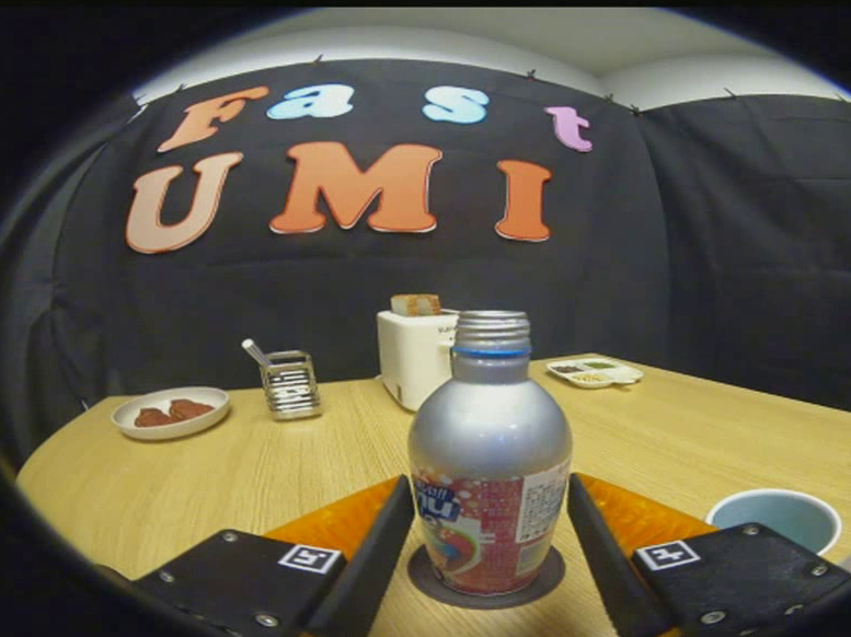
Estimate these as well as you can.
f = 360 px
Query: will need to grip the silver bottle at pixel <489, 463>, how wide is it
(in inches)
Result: ~2.4 in.
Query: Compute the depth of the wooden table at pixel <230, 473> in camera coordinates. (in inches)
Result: ~10.2 in.
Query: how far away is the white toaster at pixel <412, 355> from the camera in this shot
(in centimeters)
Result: ~46.1 cm.
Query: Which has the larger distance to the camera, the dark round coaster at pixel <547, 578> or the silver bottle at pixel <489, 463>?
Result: The dark round coaster.
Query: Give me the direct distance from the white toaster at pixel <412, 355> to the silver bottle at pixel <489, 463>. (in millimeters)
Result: ~359 mm.
